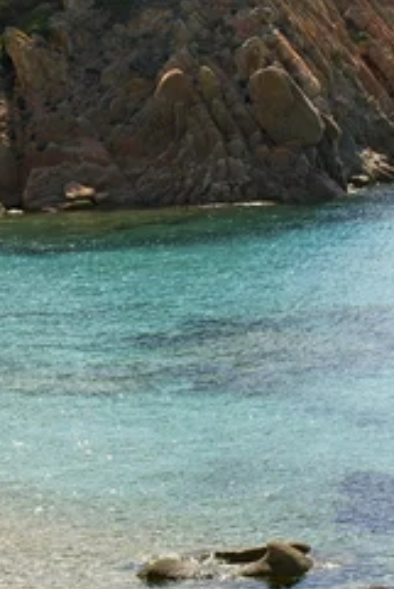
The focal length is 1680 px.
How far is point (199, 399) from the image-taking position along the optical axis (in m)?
28.7

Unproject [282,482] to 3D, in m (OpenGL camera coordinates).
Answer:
(1.17, -2.58, -23.00)

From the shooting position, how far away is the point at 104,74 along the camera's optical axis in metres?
69.5

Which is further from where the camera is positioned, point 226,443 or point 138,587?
point 226,443

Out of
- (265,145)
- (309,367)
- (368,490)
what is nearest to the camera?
(368,490)

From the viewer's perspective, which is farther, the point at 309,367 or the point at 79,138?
the point at 79,138

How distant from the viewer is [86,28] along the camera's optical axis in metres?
71.5

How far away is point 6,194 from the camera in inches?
2645

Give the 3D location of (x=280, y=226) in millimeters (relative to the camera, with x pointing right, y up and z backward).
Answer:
(2836, 2332, -57517)

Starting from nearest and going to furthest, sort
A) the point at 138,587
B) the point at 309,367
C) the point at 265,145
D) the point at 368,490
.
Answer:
the point at 138,587 < the point at 368,490 < the point at 309,367 < the point at 265,145

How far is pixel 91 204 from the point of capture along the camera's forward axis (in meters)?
65.4

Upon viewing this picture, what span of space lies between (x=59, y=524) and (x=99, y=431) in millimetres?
4915

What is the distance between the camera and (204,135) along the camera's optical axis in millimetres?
65624

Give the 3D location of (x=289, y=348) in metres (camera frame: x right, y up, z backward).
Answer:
(1.87, -1.09, -33.92)

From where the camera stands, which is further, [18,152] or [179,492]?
[18,152]

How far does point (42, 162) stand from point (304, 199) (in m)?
10.6

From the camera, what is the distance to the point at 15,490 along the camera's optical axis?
76.5 feet

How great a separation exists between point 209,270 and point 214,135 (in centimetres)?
1949

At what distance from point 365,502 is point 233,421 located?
529 centimetres

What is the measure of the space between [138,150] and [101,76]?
174 inches

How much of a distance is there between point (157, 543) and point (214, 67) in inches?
1910

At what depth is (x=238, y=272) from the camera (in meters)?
46.2

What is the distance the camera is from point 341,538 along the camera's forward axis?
20.4 m
